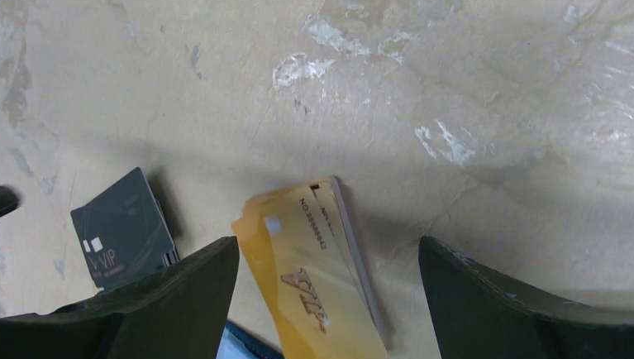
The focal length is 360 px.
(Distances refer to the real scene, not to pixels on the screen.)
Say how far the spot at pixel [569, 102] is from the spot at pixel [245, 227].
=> around 5.8 inches
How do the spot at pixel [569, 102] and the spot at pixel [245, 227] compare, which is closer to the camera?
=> the spot at pixel [569, 102]
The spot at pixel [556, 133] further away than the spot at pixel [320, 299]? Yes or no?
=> no
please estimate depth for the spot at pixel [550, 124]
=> around 4.8 inches
